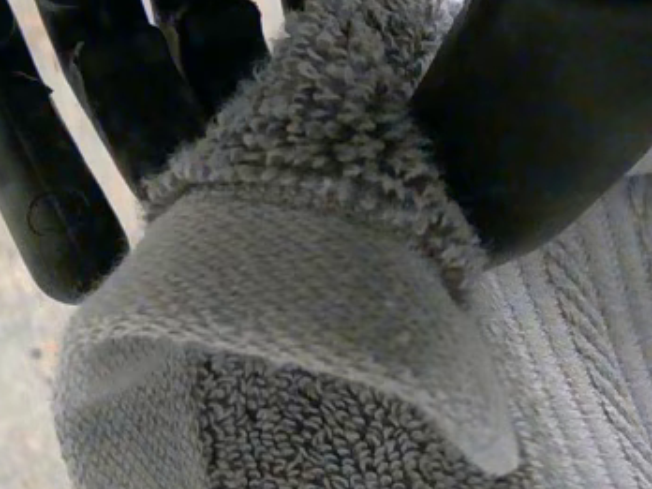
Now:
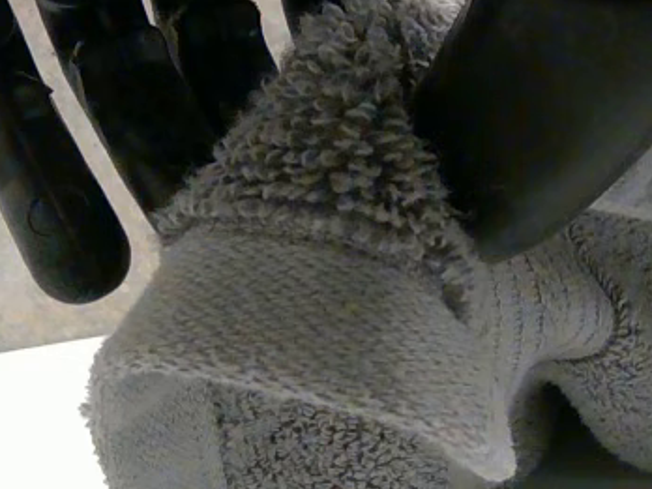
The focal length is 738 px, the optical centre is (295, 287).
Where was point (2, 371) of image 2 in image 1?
out of view
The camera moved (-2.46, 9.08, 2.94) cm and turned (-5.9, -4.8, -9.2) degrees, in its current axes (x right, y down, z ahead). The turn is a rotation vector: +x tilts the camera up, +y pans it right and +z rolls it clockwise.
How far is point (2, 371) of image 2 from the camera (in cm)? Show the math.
Same point in image 1: out of view, so can't triangulate
Depth by eye ≈ 53.0 cm
